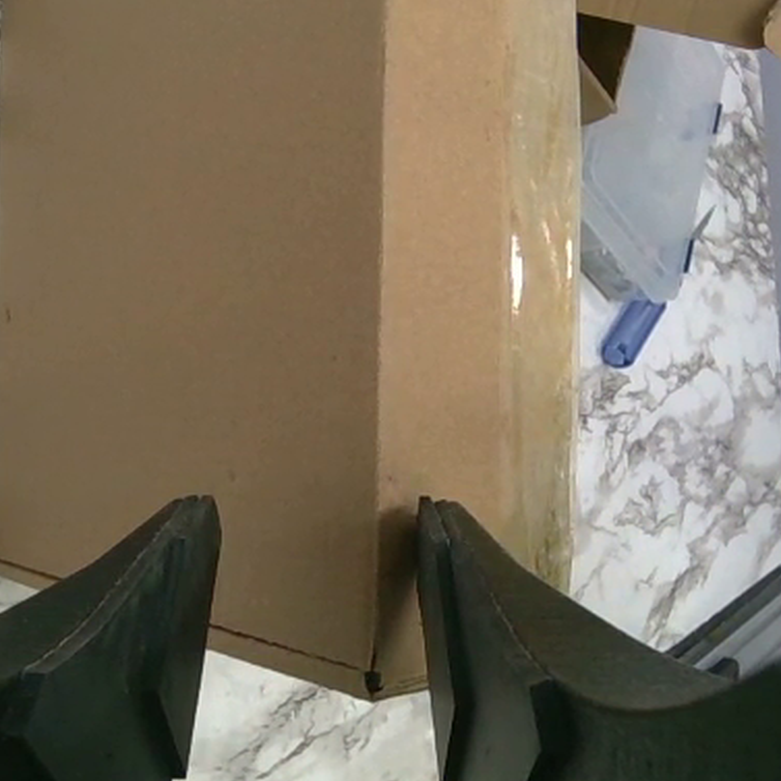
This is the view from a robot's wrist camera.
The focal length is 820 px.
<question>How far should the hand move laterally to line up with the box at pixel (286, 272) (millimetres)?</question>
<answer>6 millimeters left</answer>
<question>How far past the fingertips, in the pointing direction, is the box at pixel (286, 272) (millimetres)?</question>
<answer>47 millimeters</answer>
